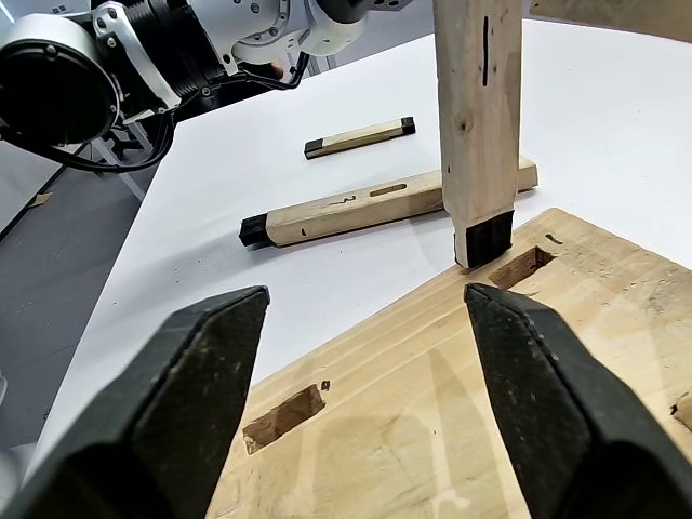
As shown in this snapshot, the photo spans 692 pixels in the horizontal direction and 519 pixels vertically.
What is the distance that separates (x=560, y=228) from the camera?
193mm

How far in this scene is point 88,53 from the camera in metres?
0.206

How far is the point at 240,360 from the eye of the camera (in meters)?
0.083

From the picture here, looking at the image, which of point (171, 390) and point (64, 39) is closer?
point (171, 390)

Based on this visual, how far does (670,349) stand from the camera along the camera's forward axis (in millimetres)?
128

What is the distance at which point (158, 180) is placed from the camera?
52.2cm

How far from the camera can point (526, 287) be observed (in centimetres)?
17.1

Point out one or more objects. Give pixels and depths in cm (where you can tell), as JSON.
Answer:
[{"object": "seat board", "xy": [433, 410], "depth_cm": 13.6}, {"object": "short crossbar", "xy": [360, 136], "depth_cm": 40.3}, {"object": "leg", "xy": [476, 97], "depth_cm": 14.5}, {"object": "white worktop", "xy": [270, 151]}]

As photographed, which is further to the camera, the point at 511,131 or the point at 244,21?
the point at 244,21

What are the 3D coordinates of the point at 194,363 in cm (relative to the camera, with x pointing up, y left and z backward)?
(-1.7, 3.2, -6.3)

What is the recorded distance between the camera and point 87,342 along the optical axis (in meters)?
0.279

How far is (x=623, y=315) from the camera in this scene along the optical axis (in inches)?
5.72

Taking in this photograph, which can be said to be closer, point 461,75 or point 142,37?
point 461,75

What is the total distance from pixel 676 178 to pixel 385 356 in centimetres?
24.9

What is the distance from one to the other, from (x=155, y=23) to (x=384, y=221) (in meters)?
0.210

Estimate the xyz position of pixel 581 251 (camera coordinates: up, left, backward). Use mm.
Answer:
(13, -119, -177)

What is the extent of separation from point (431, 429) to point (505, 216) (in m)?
0.117

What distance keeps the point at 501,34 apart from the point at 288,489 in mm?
202
